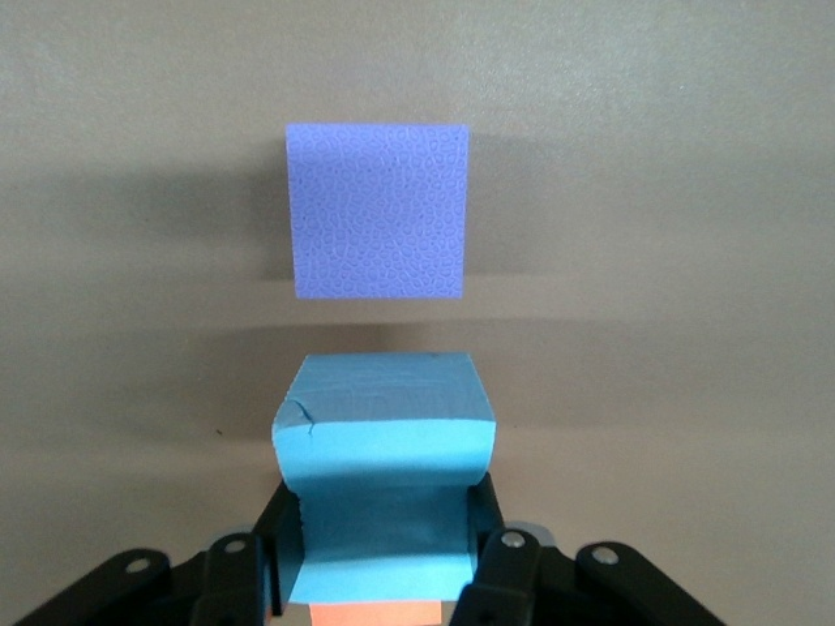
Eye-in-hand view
narrower than 3 centimetres, the purple block @ (376, 213)?
No.
Which one's further back, the purple block @ (376, 213) or the blue block @ (385, 437)? Tell me briefly.
The purple block is the more distant one.
